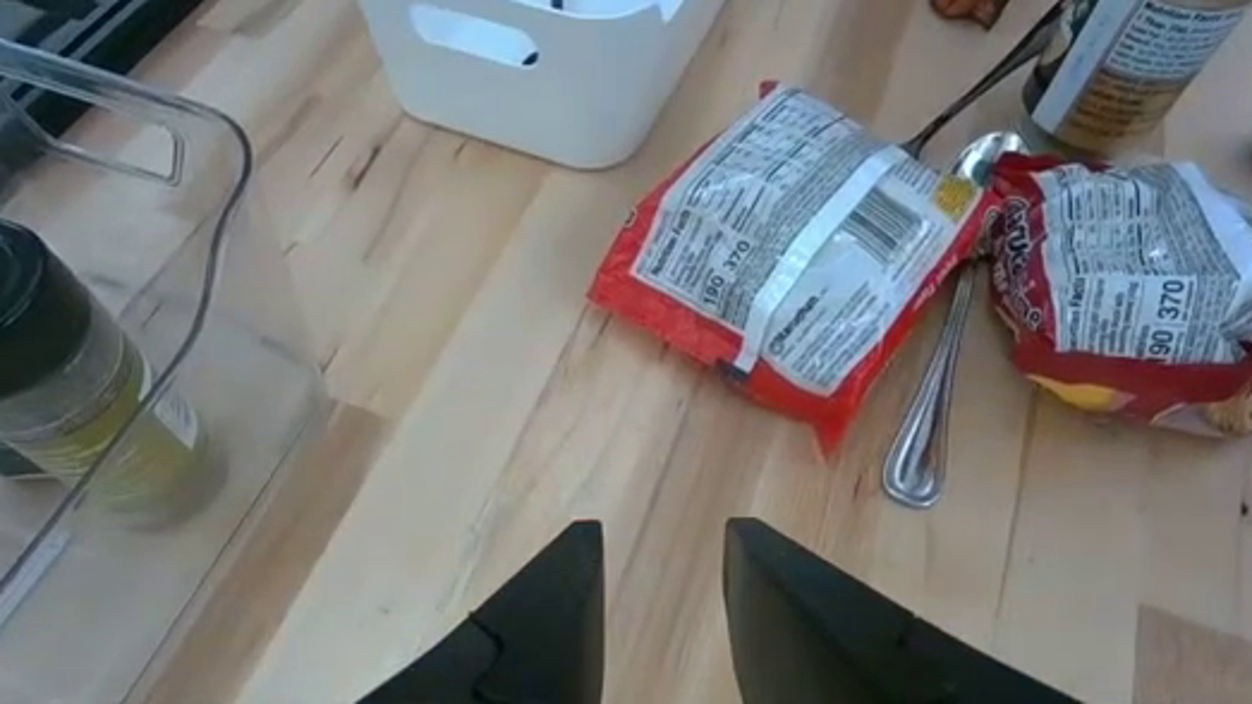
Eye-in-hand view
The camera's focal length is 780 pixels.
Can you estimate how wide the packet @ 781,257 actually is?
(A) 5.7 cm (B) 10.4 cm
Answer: B
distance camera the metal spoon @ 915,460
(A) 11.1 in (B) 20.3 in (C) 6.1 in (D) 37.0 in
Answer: A
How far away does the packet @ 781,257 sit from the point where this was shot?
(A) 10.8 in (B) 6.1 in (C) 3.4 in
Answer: A
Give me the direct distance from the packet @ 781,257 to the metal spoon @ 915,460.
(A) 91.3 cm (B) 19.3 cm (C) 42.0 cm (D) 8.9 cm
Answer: D
